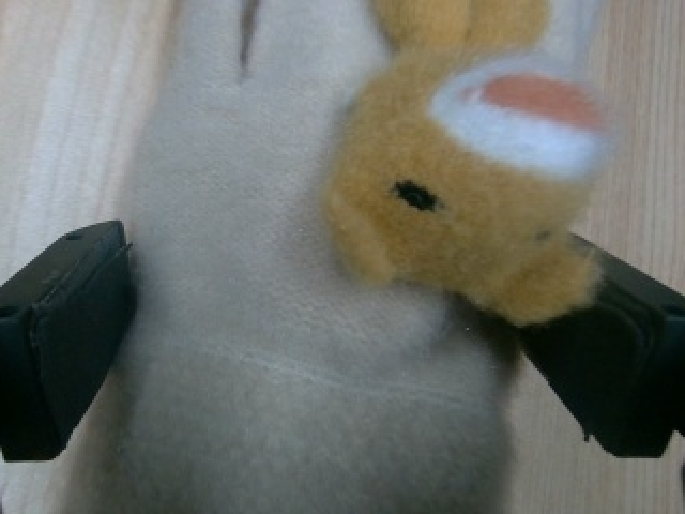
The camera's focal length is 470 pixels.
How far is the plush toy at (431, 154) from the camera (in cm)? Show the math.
Actual size ≈ 3.1 cm
Edge pixels: (342, 148), (596, 167)
Size in pixels = √((596 − 342)² + (167 − 148)²) = 255 px
Depth = focal length × actual size ÷ size in pixels = 470 × 3.1 ÷ 255 = 5.7 cm
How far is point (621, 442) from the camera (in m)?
0.067
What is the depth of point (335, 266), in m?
0.067
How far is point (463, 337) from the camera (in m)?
0.071
